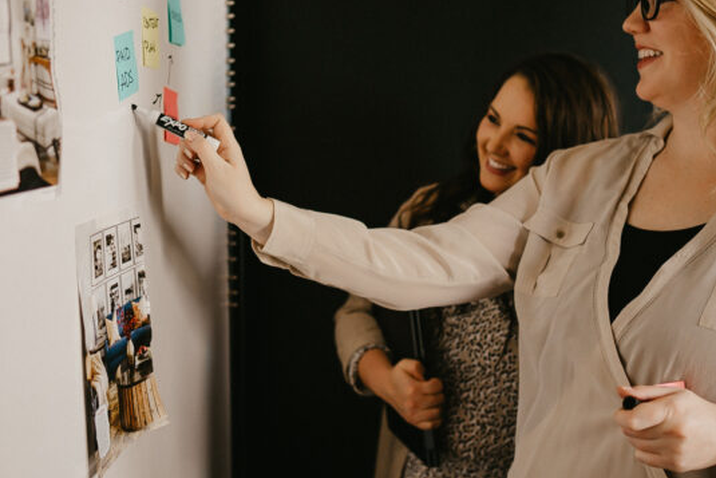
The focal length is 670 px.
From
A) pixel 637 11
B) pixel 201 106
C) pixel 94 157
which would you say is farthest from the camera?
pixel 201 106

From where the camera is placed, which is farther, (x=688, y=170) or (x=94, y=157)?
(x=688, y=170)

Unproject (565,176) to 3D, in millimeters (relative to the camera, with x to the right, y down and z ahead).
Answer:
(362, -114, 1217)

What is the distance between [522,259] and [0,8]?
0.91 metres

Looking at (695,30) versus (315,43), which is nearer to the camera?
(695,30)

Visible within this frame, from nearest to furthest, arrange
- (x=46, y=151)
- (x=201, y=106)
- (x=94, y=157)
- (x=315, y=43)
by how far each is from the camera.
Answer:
(x=46, y=151) → (x=94, y=157) → (x=201, y=106) → (x=315, y=43)

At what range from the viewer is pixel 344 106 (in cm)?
184

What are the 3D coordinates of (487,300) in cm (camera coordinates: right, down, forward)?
(26, 12, 140)

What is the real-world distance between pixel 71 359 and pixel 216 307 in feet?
2.65

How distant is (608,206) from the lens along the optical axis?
1146mm

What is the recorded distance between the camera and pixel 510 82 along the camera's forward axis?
150 centimetres

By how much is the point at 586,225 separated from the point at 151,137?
0.76 meters

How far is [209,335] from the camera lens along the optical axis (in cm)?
161

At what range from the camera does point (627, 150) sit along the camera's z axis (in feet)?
3.97

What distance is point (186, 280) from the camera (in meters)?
1.39

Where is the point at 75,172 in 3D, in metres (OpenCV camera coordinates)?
(-0.37, -0.09, 0.85)

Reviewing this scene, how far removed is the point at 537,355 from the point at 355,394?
0.90m

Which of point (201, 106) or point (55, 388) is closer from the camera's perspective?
point (55, 388)

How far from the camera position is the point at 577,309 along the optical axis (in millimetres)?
1095

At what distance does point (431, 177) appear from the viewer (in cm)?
188

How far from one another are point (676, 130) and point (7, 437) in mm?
1063

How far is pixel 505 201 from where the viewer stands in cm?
128

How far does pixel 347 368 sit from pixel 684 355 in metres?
0.76
